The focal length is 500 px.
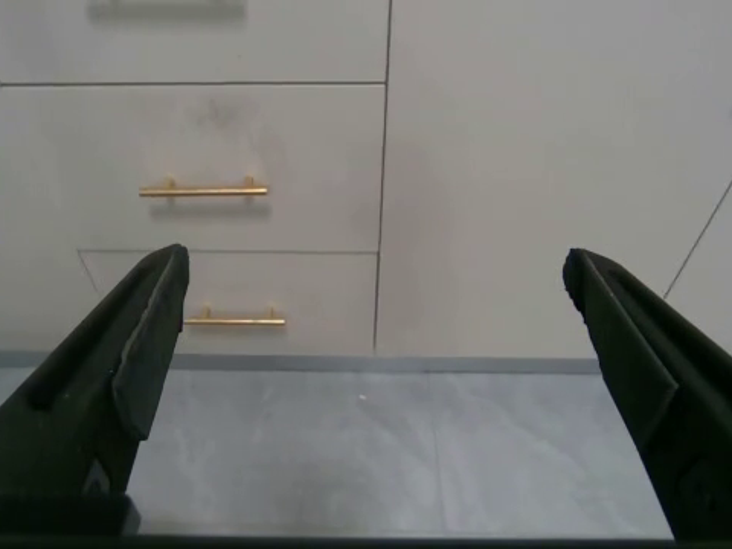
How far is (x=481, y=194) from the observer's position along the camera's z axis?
0.629m

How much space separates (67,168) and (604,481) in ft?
2.783

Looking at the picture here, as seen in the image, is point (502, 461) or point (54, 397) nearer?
point (54, 397)

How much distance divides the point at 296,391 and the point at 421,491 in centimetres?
25.9

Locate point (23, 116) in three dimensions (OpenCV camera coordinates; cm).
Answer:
(-38.4, -17.7, 54.1)

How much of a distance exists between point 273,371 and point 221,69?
1.733 ft

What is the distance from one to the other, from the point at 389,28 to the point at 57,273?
0.583 m

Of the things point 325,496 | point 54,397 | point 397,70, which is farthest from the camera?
point 325,496

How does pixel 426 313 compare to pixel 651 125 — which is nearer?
pixel 651 125

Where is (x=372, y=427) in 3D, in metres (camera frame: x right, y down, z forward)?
(0.011, 0.245, 0.802)

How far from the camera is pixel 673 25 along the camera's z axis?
492mm

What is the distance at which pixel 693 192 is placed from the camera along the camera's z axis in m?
0.636

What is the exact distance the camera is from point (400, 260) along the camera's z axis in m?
0.703

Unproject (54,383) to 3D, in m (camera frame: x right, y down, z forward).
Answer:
(-0.054, 0.019, 0.084)

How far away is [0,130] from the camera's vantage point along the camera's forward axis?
0.553 m

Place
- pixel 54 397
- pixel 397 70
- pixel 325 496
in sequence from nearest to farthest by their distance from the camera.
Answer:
pixel 54 397 < pixel 397 70 < pixel 325 496

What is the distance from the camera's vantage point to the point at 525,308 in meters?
0.786

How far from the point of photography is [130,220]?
0.645 metres

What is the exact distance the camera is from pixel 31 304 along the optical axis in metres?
0.765

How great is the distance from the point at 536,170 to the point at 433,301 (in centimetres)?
25.0

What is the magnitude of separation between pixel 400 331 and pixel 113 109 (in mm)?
513

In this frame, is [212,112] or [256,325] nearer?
[212,112]

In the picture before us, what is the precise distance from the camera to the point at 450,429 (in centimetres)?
80.7
